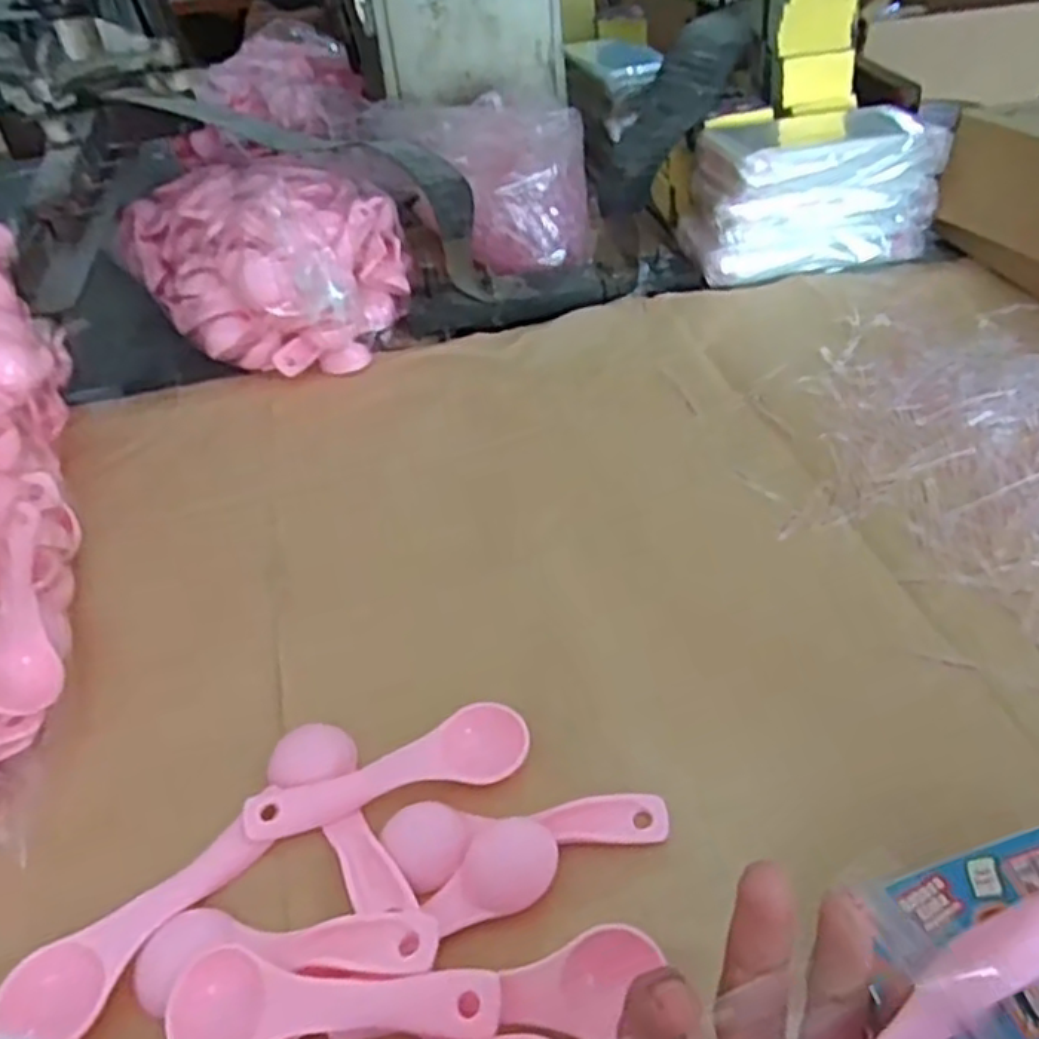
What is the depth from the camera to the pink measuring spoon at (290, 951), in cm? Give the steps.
Edge pixels: (133, 969), (434, 919)
True size across the line of sight ≈ 10.6 cm
Apparent size = √((434 - 133)² + (969 - 919)²) = 305 px
Focal length ≈ 850 px
Depth = focal length · true size / apparent size = 850 · 10.6 / 305 = 29.5 cm
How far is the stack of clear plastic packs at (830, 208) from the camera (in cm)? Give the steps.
Edge pixels: (679, 220), (938, 184)
True size across the line of sight ≈ 22.0 cm
Apparent size = √((938 - 679)² + (220 - 184)²) = 261 px
Depth = focal length · true size / apparent size = 850 · 22.0 / 261 = 71.6 cm
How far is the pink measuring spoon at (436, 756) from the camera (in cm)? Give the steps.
Edge pixels: (244, 806), (530, 731)
True size across the line of sight ≈ 12.2 cm
Apparent size = √((530 - 244)² + (806 - 731)²) = 296 px
Depth = focal length · true size / apparent size = 850 · 12.2 / 296 = 35.0 cm
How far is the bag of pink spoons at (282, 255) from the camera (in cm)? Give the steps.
Edge pixels: (122, 260), (410, 260)
True size across the line of sight ≈ 22.1 cm
Apparent size = 410 - 122 = 288 px
Depth = focal length · true size / apparent size = 850 · 22.1 / 288 = 65.2 cm
